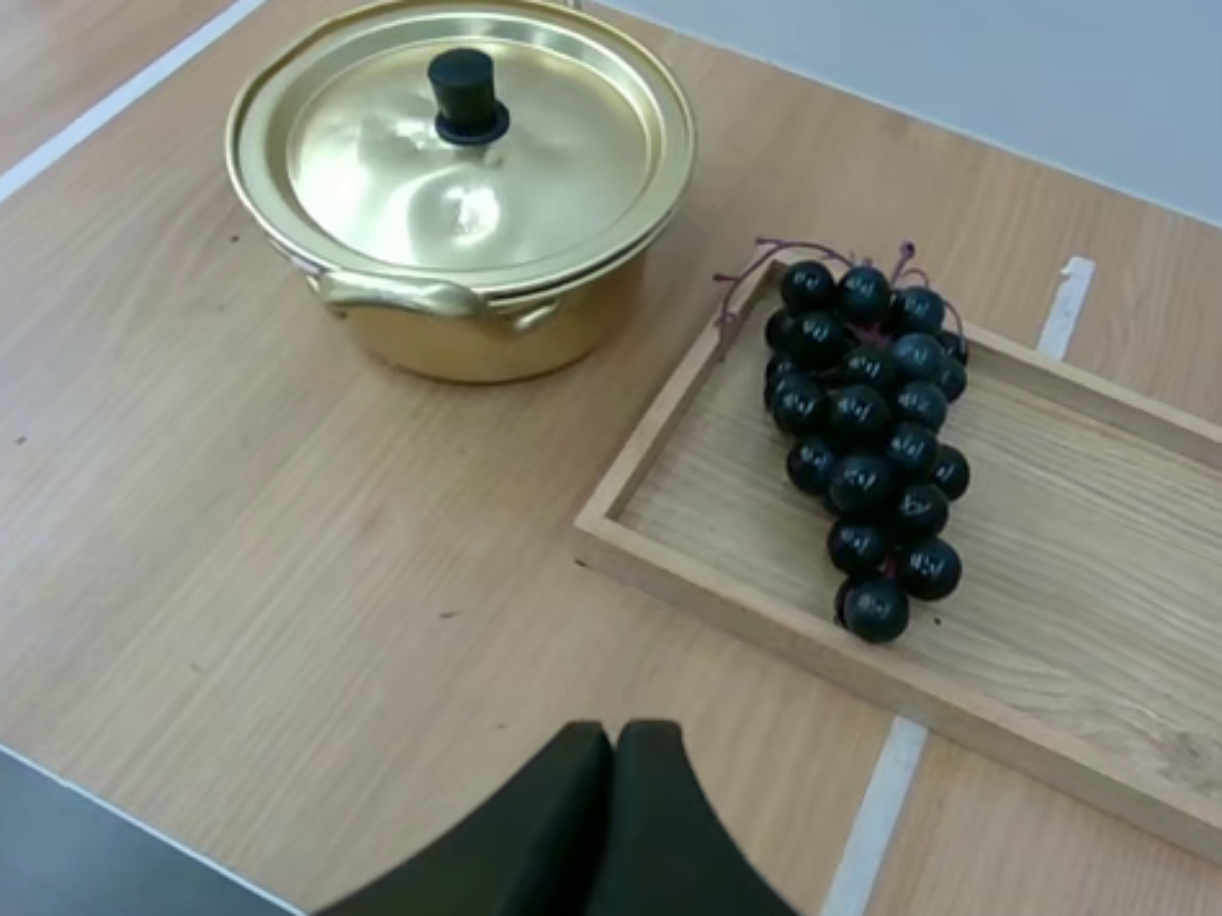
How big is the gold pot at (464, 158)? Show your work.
Actual span ≈ 16.6 cm
Opposite edges: (347, 13), (613, 324)
Apparent span = √((613 − 347)² + (324 − 13)²) = 409 px
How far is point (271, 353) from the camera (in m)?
0.398
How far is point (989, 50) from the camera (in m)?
0.471
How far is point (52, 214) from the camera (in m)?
0.428
